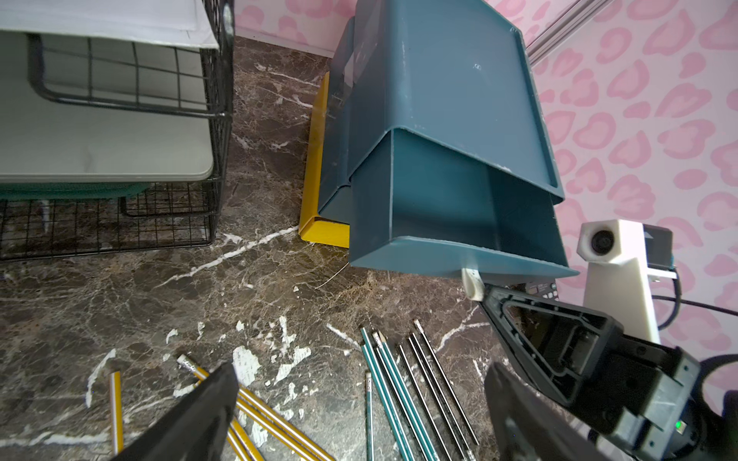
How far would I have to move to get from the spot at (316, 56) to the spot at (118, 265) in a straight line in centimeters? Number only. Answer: 40.8
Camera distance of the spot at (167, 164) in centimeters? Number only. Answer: 14.9
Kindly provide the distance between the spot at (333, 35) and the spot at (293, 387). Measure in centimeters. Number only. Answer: 50.8
